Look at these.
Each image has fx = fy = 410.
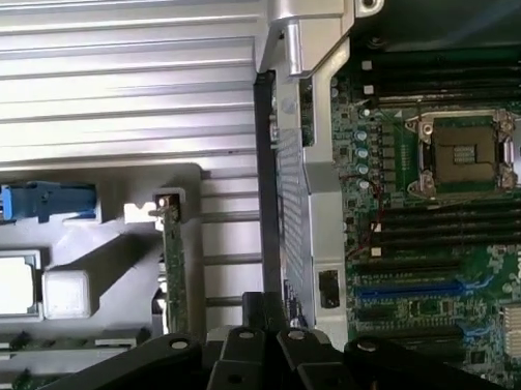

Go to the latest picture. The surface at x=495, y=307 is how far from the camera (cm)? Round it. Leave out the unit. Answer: 38
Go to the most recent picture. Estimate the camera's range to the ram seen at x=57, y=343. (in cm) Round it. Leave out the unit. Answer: 36
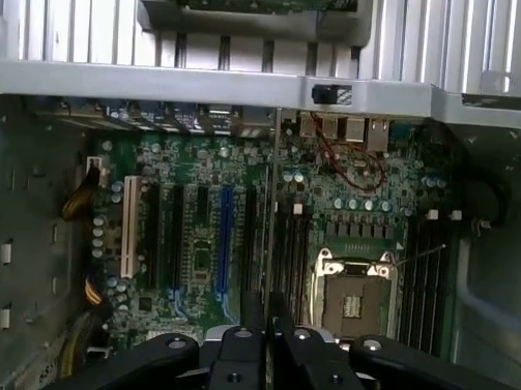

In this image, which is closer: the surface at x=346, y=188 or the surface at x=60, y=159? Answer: surface at x=60, y=159
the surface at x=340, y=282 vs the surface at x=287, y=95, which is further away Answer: surface at x=340, y=282
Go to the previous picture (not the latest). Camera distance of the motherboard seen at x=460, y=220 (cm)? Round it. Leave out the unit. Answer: 37
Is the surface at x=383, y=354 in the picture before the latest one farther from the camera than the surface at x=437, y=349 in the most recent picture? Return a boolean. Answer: False
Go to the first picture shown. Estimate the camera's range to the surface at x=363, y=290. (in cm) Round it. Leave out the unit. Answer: 37
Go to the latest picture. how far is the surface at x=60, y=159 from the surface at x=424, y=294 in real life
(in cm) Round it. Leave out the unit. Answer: 33
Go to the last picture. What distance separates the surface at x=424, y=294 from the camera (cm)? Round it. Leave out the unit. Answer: 37
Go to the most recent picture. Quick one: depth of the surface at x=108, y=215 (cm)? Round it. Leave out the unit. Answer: 34
